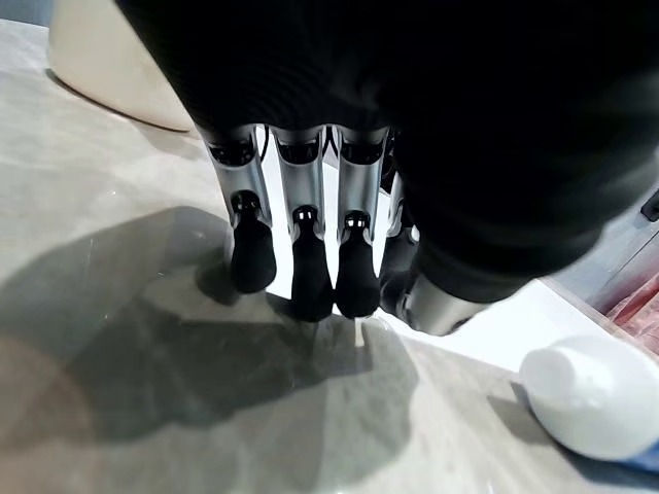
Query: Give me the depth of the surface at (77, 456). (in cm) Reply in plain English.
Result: In camera coordinates, the surface at (77, 456) has a depth of 6.7 cm.
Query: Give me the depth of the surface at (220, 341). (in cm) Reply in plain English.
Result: In camera coordinates, the surface at (220, 341) has a depth of 10.4 cm.
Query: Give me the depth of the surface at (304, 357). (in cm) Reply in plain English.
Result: In camera coordinates, the surface at (304, 357) has a depth of 11.7 cm.
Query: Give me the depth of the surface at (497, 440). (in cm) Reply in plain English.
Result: In camera coordinates, the surface at (497, 440) has a depth of 13.8 cm.
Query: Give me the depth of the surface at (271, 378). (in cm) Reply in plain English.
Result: In camera coordinates, the surface at (271, 378) has a depth of 10.4 cm.
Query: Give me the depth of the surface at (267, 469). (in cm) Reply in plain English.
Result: In camera coordinates, the surface at (267, 469) has a depth of 8.4 cm.
